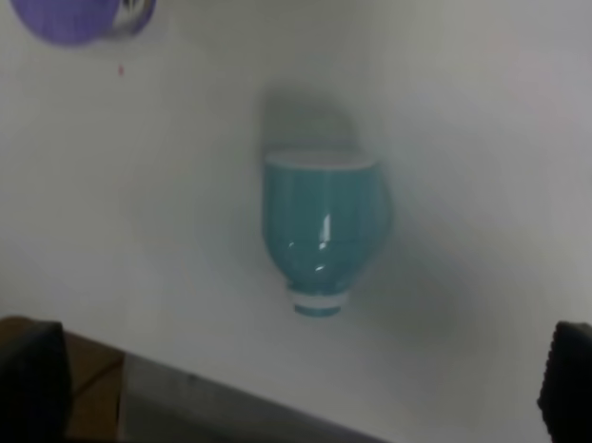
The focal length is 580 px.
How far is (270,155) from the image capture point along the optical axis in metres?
0.320

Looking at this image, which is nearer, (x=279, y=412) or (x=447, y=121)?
(x=447, y=121)

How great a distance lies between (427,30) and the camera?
0.299m

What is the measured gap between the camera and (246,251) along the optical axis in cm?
36.2

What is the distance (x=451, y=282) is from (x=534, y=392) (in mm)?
76

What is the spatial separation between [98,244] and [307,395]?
0.172m

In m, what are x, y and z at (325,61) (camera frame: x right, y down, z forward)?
(0.016, -0.088, 0.318)

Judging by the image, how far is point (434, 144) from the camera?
31.1 centimetres

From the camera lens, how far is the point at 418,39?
0.301 m

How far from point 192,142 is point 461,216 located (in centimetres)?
16.4

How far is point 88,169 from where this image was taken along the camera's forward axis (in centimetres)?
38.0

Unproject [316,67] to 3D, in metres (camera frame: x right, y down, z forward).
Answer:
(0.011, -0.085, 0.320)

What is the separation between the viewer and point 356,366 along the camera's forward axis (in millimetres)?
359

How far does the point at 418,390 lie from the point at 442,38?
0.663 feet

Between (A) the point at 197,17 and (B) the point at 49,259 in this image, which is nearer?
(A) the point at 197,17

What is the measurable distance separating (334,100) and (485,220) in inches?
4.13

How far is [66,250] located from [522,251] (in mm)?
293

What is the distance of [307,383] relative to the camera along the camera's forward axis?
373 millimetres

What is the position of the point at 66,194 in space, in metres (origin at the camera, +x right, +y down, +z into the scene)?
(-0.153, -0.018, 0.390)

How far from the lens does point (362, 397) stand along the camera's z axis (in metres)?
0.364

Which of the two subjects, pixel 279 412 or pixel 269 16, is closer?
pixel 269 16
